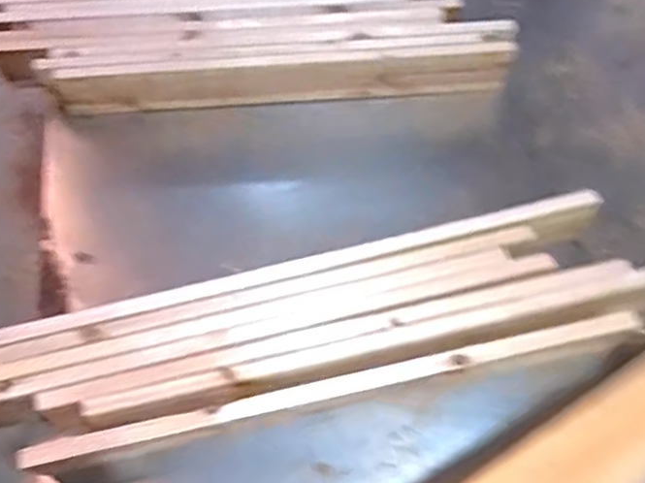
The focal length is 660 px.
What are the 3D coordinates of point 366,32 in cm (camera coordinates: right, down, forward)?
(4.8, -23.2, 73.8)

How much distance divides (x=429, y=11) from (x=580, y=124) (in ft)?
0.68

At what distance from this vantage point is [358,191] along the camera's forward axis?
689mm

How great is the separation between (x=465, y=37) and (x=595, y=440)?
0.46 meters

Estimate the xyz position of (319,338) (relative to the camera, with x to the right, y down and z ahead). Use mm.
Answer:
(-3, 79, 538)

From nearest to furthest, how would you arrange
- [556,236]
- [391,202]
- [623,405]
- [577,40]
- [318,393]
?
1. [623,405]
2. [318,393]
3. [556,236]
4. [391,202]
5. [577,40]

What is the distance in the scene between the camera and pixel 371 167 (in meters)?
0.71

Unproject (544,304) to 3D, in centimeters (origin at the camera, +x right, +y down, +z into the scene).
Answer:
(18.4, 5.2, 55.6)

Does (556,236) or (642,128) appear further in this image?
(642,128)

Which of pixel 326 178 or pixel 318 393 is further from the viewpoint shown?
pixel 326 178

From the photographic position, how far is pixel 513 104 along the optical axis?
733 millimetres

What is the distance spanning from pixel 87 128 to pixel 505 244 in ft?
1.54

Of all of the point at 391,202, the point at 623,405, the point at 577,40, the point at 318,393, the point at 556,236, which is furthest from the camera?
the point at 577,40

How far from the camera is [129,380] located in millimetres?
518

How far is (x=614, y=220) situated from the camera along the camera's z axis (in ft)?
2.19

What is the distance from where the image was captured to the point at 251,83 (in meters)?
0.73

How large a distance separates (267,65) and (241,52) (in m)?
0.03

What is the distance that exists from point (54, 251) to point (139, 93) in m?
0.20

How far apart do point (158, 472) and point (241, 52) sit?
441 millimetres

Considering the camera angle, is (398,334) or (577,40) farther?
(577,40)

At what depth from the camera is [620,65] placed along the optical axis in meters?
0.77

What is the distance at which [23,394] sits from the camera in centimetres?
51.1

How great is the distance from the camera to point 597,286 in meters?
0.56
